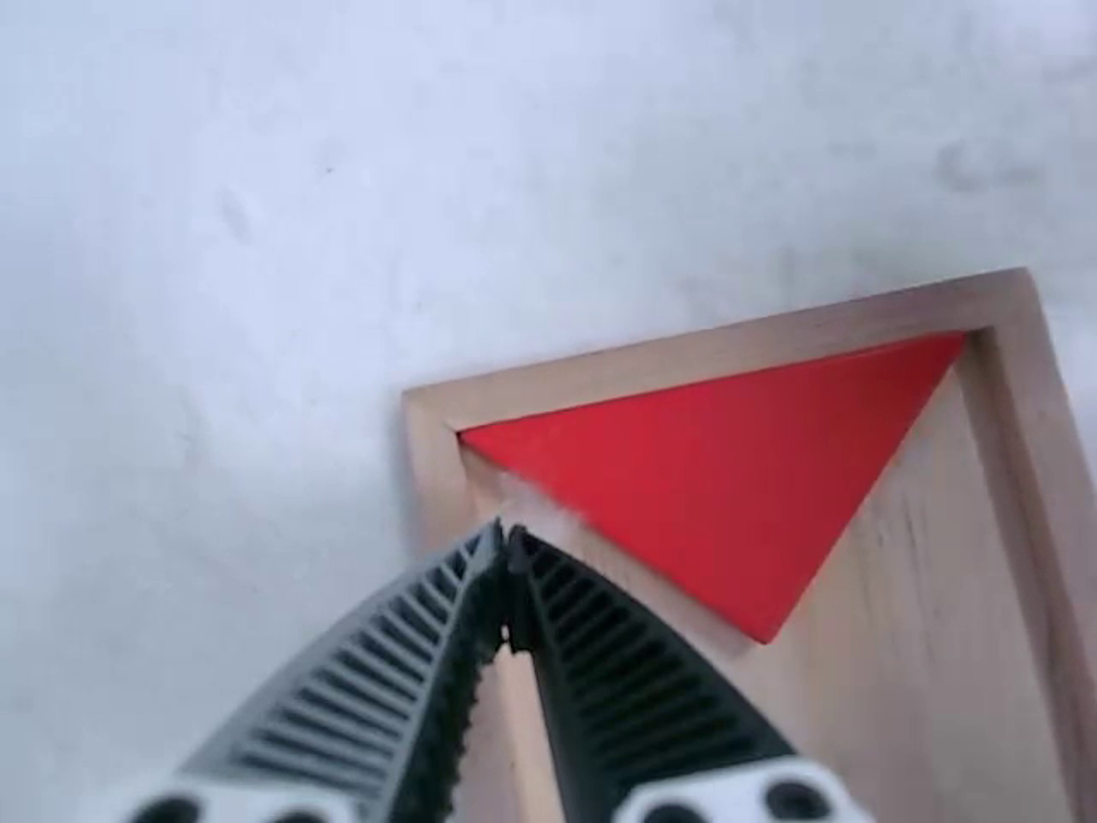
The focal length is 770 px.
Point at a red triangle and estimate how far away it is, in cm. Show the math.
Pixel: (720, 482)
Endpoints: (711, 379), (764, 642)
Span in the image = √((764 − 711)² + (642 − 379)²) = 268 px
Actual span ≈ 5.0 cm
Depth = focal length × actual span / span in the image = 770 × 5.0 / 268 = 14.4 cm
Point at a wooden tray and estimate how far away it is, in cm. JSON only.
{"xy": [431, 465], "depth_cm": 15.0}
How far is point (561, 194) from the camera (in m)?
0.161
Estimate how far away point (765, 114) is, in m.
0.161
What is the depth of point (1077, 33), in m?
0.159
